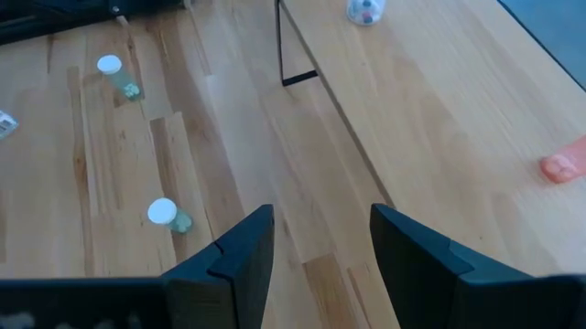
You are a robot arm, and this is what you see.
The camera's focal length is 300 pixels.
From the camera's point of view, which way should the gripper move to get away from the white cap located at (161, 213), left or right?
right

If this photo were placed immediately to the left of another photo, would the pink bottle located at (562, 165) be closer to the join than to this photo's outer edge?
yes

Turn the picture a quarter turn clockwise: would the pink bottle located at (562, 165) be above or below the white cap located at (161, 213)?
below

